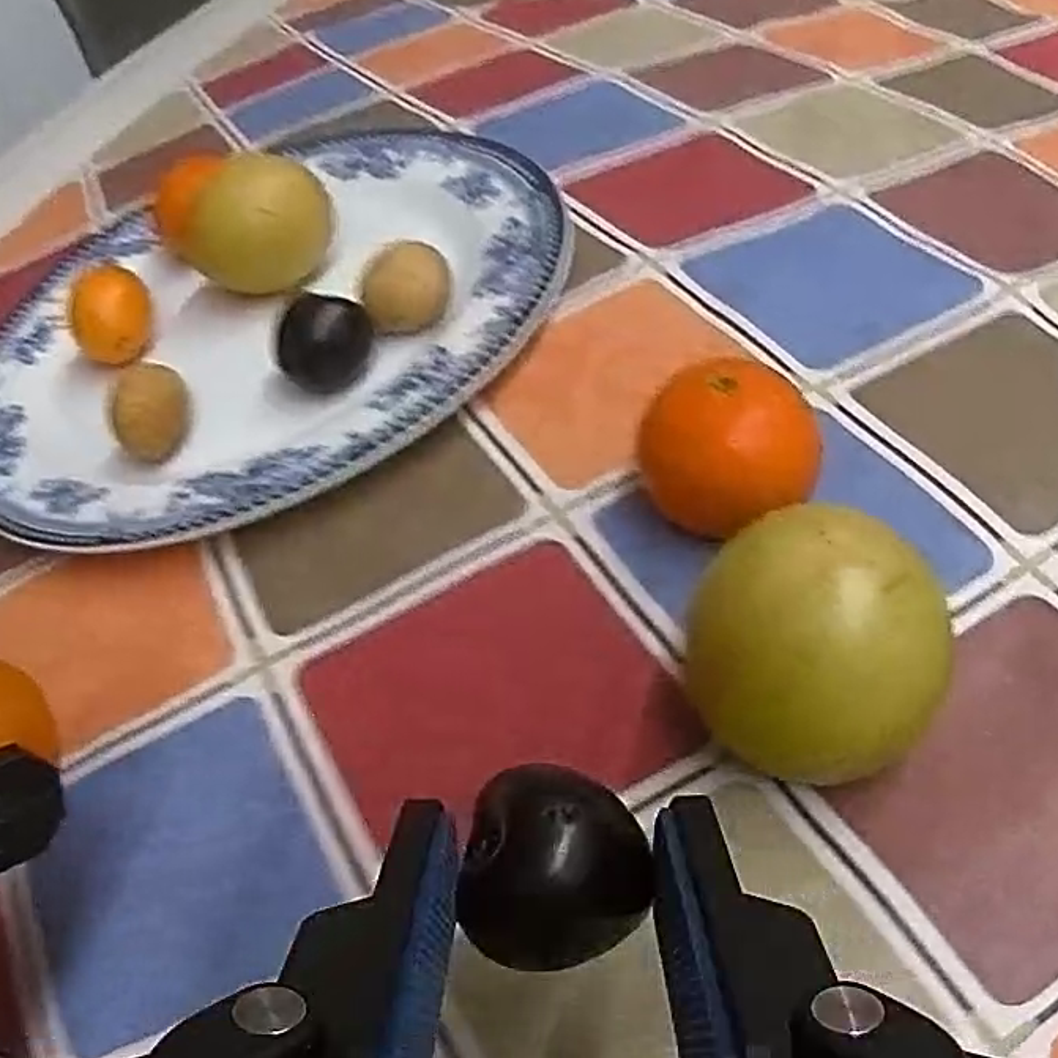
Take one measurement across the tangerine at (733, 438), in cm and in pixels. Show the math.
Actual size ≈ 4.0 cm
Opposite edges: (640, 487), (807, 400)
Apparent size = √((807 - 640)² + (487 - 400)²) = 188 px
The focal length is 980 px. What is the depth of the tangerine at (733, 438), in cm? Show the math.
Depth = focal length × actual size / apparent size = 980 × 4.0 / 188 = 20.9 cm
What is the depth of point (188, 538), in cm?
22.7
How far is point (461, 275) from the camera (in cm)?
29.0
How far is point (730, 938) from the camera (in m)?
0.089
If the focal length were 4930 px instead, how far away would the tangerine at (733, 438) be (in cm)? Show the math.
Depth = focal length × actual size / apparent size = 4930 × 4.0 / 188 = 104.9 cm
